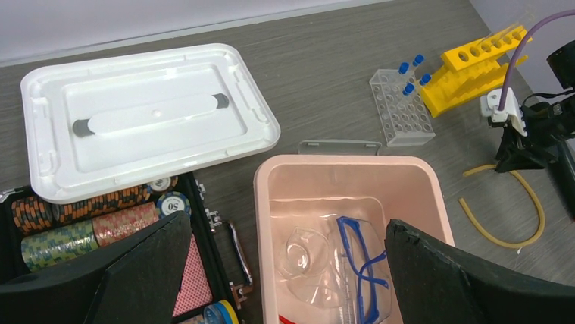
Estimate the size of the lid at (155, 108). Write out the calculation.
Actual size: about 29.5 cm
Opposite edges: (27, 142), (254, 83)
Apparent size = sqrt((254 - 27)^2 + (142 - 83)^2) = 235 px
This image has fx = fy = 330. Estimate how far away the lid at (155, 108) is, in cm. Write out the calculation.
Distance = focal length * actual size / apparent size = 330 * 29.5 / 235 = 41.4 cm
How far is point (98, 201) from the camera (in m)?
0.38
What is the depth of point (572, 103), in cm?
44.3
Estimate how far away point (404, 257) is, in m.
0.12
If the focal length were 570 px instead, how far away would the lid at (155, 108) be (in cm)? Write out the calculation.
Distance = focal length * actual size / apparent size = 570 * 29.5 / 235 = 71.6 cm
